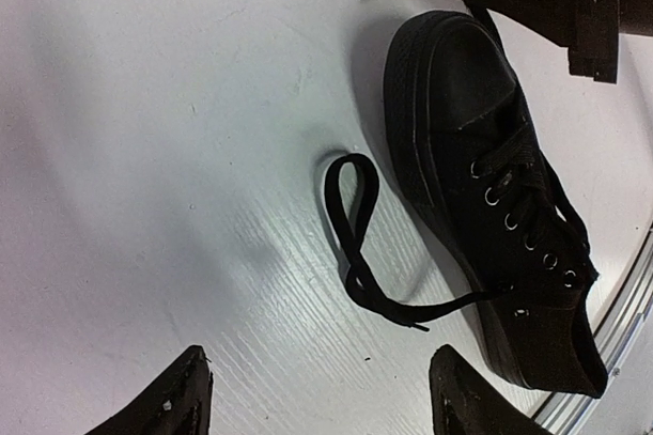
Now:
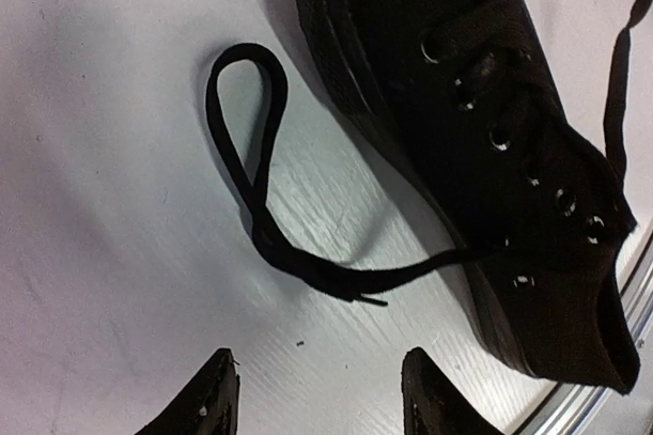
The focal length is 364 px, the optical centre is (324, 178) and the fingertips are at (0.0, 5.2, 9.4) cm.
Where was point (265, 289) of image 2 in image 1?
[350, 319]
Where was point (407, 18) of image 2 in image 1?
[465, 151]
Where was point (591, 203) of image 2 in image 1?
[567, 262]
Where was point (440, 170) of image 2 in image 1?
[473, 242]
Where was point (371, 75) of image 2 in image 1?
[437, 183]
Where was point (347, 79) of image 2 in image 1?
[421, 183]
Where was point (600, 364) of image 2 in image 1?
[575, 373]
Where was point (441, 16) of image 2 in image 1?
[484, 149]
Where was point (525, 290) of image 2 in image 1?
[522, 318]
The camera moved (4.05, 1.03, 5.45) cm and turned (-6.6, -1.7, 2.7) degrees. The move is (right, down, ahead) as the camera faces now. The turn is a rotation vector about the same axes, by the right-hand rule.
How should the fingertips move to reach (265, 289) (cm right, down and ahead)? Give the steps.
Same point in image 1: (350, 319)
Lens distortion: small
Without the rotation = (350, 319) rotated by (6.6, 1.7, -2.7) degrees = (365, 271)
Parallax in x = 365 - 265 = 100 px
Pixels from centre = 365 - 324 = 41 px
Depth = (focal length * move right - pixels from centre * move ahead) / parallax = (364 * 4.05 - 41 * 5.45) / 100 = (1474.2 - 223.45) / 100 = 1250.75 / 100 = 12.5 cm
Right of the camera: about -2.1 cm
Down from the camera: about 4.0 cm
Offset = (right, down, depth) - fingertips = (-2.1, 4.0, 12.5) - (0.0, 5.2, 9.4) = (-2.1, -1.2, 3.1) cm
Is that point where the fingertips would close? no
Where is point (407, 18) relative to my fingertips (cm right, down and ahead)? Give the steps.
Same point in image 1: (465, 151)
Lens distortion: too large to triangulate
Estimated depth: about 8.5 cm
Right of the camera: about 2.1 cm
Down from the camera: about -4.1 cm
Offset = (right, down, depth) - fingertips = (2.1, -4.1, 8.5) - (0.0, 5.2, 9.4) = (2.1, -9.3, -0.9) cm
Is that point where the fingertips would close? no
